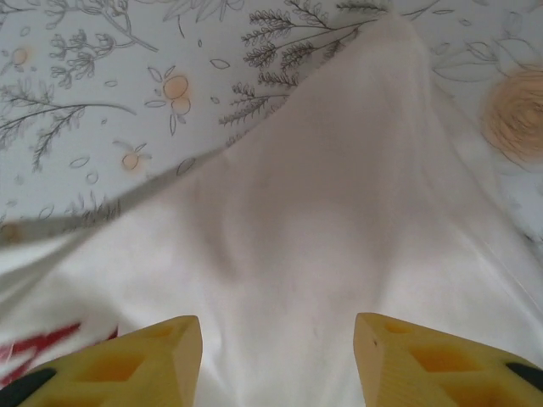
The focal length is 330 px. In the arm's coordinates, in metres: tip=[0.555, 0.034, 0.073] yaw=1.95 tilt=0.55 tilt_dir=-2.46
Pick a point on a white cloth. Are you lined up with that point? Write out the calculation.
White cloth: at (355, 203)
Spot straight below the gripper: (298, 293)
Gap right in the picture ~ 0.025 m
Gap up in the picture ~ 0.038 m
Picture right, in the arm's axes = (cos(yaw), sin(yaw)) = (cos(1.95), sin(1.95)) = (-0.370, 0.929)
Picture up, in the arm's axes = (-sin(yaw), cos(yaw)) = (-0.929, -0.370)
Move = gap right * picture right + gap up * picture up = 0.025 * (-0.370, 0.929) + 0.038 * (-0.929, -0.370) = (-0.045, 0.009) m
New position = tip + move = (0.555, 0.034) + (-0.045, 0.009) = (0.510, 0.043) m
Length of the move = sqrt((-0.045)**2 + 0.009**2) = 0.046 m
Lined up (within 0.02 m)? 0.046 >= 0.02, so no
